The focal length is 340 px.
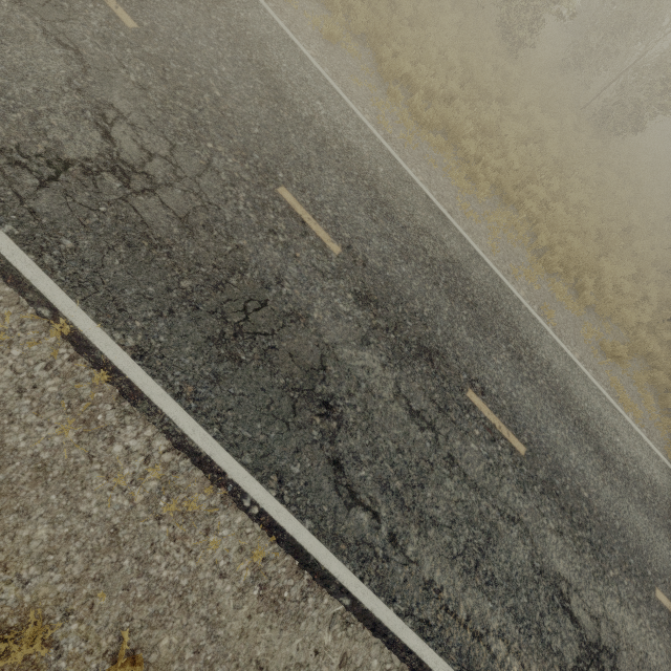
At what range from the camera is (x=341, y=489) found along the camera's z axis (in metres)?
4.59

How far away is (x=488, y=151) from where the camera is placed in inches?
386

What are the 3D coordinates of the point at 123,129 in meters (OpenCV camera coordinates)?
(-3.08, -2.99, 4.86)

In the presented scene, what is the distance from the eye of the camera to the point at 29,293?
3822mm

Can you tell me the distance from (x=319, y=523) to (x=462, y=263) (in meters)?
6.10

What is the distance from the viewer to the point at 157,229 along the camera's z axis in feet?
15.2

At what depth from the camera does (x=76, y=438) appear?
12.0 ft

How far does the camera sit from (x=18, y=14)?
4.73m

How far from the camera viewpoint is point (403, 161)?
806 cm

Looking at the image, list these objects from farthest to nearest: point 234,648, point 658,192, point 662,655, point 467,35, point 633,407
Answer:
point 658,192
point 467,35
point 633,407
point 662,655
point 234,648

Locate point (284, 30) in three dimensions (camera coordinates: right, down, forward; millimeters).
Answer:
(-1159, -6943, 7648)

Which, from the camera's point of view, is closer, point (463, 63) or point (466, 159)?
point (466, 159)

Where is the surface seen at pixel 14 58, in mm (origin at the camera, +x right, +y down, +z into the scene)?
(-4318, -3726, 4508)

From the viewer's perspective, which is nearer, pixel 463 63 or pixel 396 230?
pixel 396 230

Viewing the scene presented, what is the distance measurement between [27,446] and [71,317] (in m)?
1.42

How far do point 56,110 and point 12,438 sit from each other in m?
4.26

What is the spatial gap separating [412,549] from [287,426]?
252 cm

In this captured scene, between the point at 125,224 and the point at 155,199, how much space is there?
591 mm

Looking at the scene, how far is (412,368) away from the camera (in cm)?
581

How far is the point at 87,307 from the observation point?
3.98 m

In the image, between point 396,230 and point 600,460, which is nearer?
point 396,230

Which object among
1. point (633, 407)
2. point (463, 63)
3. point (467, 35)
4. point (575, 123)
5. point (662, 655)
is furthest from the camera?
point (575, 123)

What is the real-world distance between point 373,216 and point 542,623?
751cm
